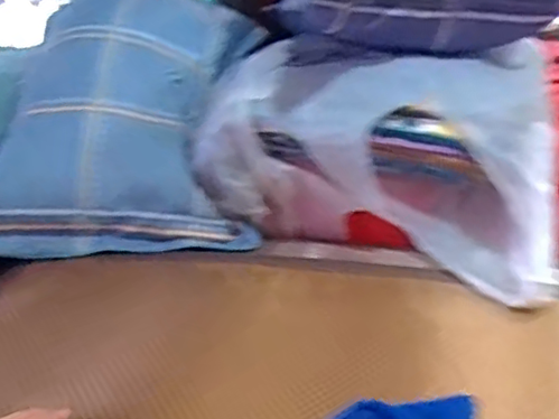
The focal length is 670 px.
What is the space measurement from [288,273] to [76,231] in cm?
28.7

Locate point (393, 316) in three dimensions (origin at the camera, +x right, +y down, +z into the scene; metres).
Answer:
(0.117, 0.109, 0.684)

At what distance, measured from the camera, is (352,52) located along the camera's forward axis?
0.84 metres

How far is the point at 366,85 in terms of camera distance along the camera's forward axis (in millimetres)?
793

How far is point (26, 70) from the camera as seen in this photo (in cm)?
108.4

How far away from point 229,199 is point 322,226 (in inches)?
4.99

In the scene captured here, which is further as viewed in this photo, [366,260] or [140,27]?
[140,27]

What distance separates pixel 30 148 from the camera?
0.91m

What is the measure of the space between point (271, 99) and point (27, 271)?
37.3 centimetres

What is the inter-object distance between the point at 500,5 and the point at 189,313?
49.3 centimetres

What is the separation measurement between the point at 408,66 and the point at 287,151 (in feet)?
0.58

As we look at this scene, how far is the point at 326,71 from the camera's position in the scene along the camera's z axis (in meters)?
0.84

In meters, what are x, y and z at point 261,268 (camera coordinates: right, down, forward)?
(-0.021, 0.068, 0.779)

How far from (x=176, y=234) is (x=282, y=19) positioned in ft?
1.88

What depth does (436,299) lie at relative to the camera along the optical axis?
0.71 meters

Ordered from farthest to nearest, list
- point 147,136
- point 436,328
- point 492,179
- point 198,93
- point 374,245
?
1. point 198,93
2. point 147,136
3. point 374,245
4. point 492,179
5. point 436,328

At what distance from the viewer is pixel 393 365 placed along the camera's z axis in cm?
62.8

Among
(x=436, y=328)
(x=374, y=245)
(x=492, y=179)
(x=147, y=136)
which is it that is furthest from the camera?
(x=147, y=136)

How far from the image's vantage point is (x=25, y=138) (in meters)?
0.90

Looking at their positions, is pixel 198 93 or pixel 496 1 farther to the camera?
pixel 198 93

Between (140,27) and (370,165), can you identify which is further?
(140,27)

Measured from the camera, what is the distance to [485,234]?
88.1 centimetres

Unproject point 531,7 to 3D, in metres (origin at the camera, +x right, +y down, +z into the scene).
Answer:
(0.288, -0.231, 0.759)
